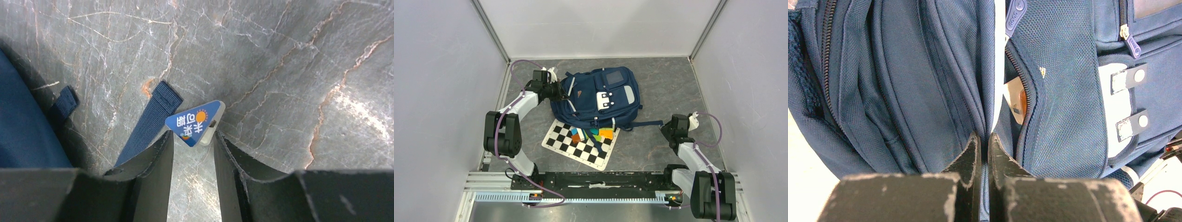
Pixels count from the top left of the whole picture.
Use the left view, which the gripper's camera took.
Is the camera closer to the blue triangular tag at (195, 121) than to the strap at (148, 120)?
yep

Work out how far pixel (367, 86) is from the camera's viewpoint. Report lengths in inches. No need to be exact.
4 inches

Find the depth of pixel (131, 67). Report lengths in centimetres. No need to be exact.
18 centimetres

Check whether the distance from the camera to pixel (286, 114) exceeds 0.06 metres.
yep

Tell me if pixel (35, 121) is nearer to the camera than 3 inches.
nope

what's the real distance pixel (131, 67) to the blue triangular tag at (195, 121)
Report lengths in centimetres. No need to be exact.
8 centimetres

